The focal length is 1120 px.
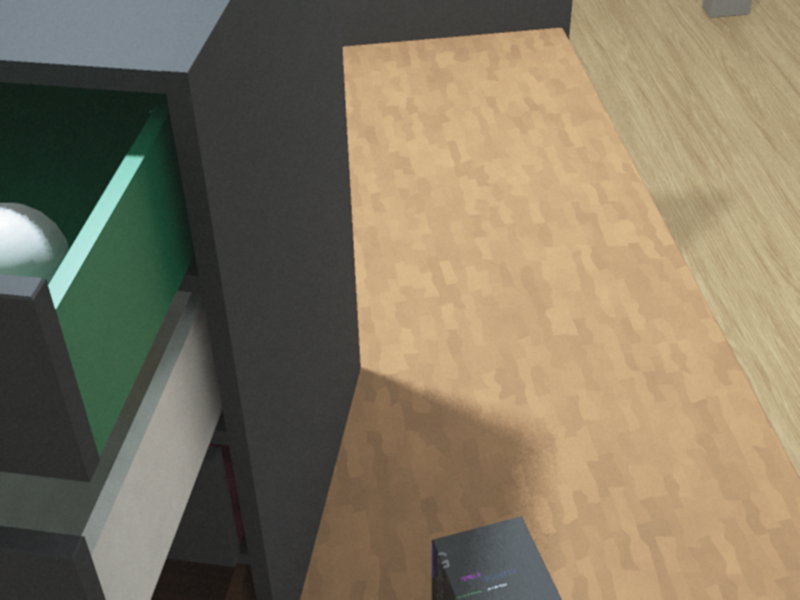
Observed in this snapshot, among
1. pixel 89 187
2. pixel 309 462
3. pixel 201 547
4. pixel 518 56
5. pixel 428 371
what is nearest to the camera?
pixel 89 187

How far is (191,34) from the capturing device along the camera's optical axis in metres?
0.51

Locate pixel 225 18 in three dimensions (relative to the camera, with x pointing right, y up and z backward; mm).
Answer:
(-82, 132, -526)

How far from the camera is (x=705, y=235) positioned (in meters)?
2.22

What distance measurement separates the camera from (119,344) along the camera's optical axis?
1.586ft

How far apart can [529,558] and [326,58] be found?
364mm

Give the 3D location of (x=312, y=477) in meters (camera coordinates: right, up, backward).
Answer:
(-0.065, -0.132, -0.839)

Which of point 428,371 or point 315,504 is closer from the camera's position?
point 315,504

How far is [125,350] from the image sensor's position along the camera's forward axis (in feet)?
1.61

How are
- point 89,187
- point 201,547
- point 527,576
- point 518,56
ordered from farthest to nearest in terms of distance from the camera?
point 518,56 > point 527,576 > point 201,547 > point 89,187

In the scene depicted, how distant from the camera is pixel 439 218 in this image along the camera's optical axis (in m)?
1.18

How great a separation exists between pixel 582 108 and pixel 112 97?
2.520ft

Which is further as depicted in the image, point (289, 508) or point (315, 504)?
point (315, 504)

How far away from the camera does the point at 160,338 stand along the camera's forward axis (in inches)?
27.21

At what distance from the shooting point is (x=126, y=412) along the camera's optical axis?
645mm

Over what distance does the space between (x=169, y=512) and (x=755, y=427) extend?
1.862 feet

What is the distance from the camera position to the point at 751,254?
217.6 centimetres

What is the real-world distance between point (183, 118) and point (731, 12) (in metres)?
2.65

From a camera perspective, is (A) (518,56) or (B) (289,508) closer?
(B) (289,508)

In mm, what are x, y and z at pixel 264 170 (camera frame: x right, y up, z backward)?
(-75, 72, -621)

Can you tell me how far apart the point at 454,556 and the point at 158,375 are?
0.30 meters

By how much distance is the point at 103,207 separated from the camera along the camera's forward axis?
0.46 metres

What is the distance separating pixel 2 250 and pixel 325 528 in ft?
1.49
